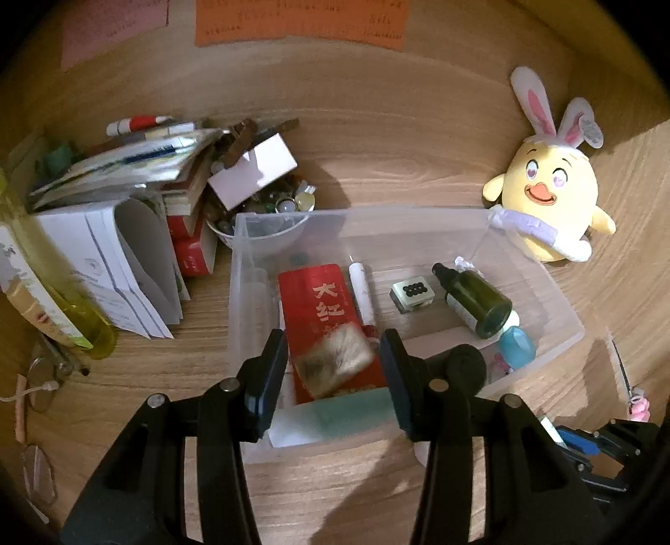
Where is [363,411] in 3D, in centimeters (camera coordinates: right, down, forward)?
(1.6, 7.5, 12.2)

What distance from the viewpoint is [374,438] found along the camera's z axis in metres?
0.102

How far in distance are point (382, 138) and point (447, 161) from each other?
0.103 meters

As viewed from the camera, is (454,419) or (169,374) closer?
(454,419)

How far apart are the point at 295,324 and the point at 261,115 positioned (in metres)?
0.206

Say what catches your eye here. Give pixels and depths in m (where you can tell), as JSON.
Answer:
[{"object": "dark green bottle", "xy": [482, 297], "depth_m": 0.183}, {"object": "white tile", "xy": [413, 293], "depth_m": 0.216}, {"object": "clear bin", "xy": [540, 289]}, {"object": "red packet", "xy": [318, 302], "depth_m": 0.199}]

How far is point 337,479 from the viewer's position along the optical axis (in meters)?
0.128

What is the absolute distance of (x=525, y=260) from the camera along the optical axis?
0.198 m

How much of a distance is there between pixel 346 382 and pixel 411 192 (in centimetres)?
27.6

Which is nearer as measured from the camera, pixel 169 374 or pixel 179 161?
pixel 179 161

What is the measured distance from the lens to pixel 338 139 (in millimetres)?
260

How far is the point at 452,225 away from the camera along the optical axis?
0.756ft

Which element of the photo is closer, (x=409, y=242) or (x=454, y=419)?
(x=454, y=419)

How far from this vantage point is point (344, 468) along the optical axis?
135 millimetres

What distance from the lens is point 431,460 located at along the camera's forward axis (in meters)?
0.046

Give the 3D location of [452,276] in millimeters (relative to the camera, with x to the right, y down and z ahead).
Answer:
(110, 6, 220)

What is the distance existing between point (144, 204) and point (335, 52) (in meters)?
0.219

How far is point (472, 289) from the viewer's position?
0.639 feet
